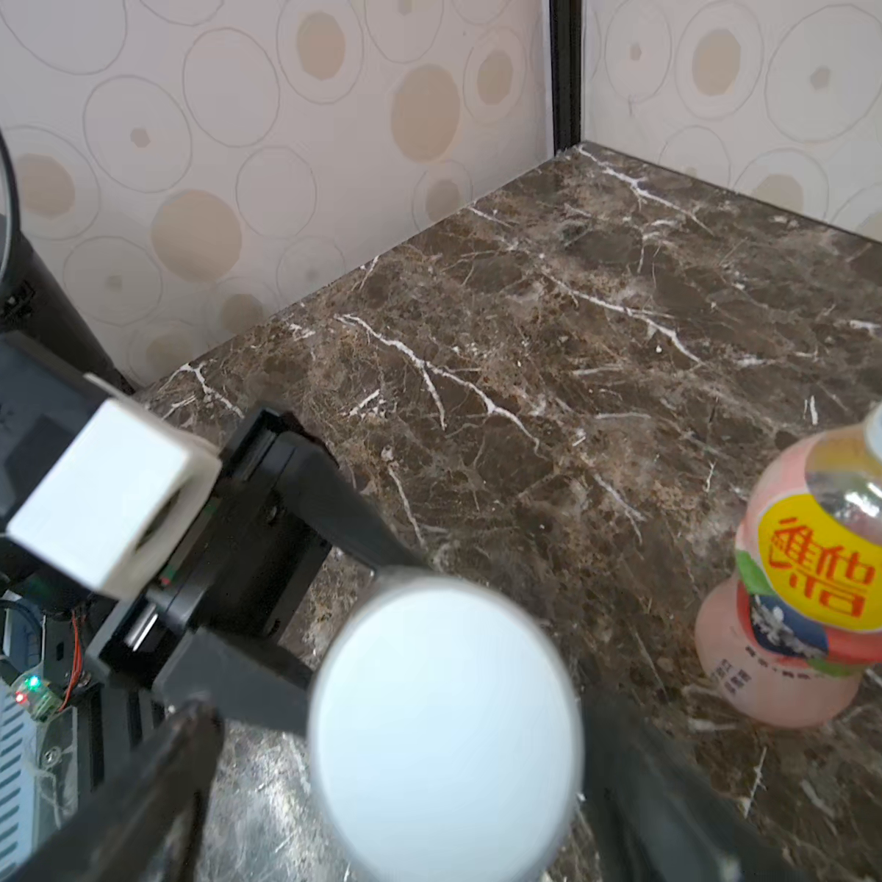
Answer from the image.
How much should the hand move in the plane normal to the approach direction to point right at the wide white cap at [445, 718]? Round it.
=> right 1cm, then up 3cm
